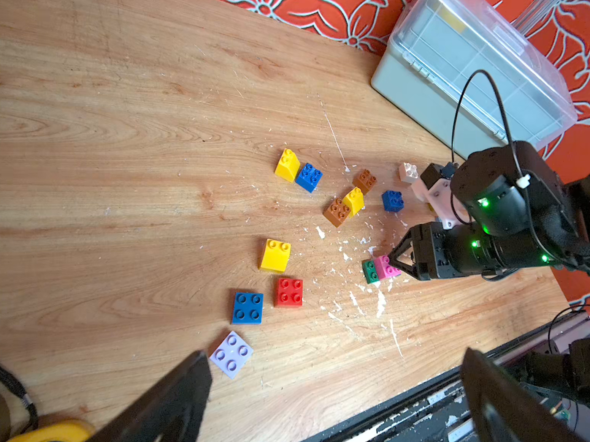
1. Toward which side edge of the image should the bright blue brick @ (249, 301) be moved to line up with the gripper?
right
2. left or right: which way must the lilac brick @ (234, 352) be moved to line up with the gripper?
right
